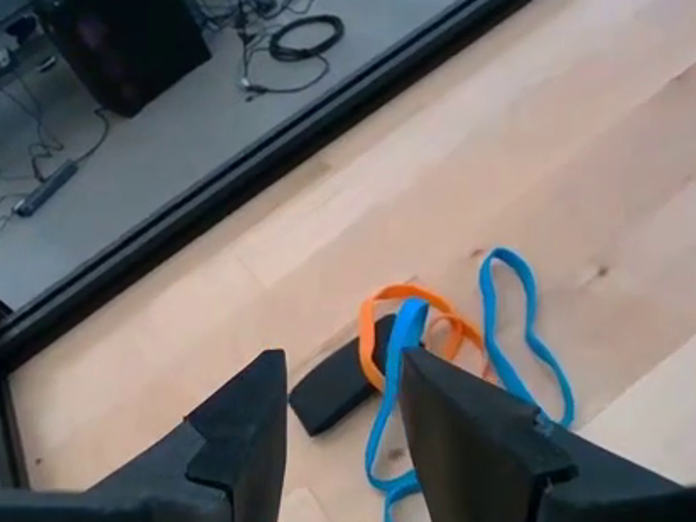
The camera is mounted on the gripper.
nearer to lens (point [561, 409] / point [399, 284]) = point [561, 409]
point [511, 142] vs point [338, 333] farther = point [511, 142]
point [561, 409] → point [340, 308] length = 4.0 in
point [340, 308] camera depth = 10.2 in
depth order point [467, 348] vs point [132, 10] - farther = point [132, 10]
